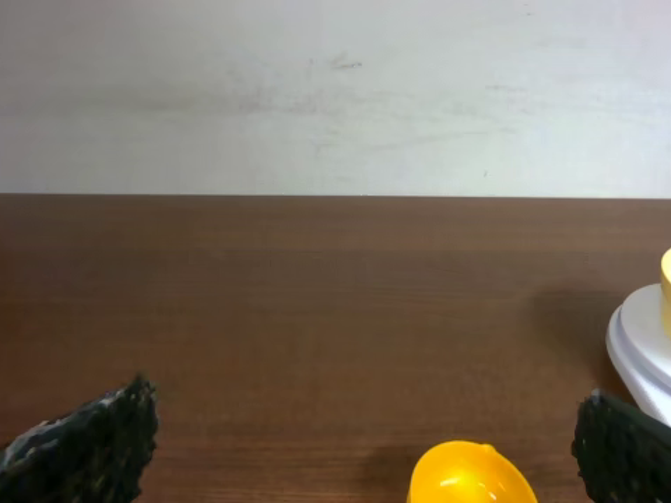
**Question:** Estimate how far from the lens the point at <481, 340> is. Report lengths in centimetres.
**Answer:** 36.5 centimetres

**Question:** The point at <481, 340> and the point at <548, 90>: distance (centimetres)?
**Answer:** 35.4 centimetres

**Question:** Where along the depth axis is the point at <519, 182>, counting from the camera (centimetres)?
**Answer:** 60.1 centimetres

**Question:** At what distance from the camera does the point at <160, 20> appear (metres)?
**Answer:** 0.548 metres

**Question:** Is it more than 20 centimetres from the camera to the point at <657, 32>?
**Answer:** yes

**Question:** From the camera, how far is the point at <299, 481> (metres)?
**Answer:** 0.269 metres

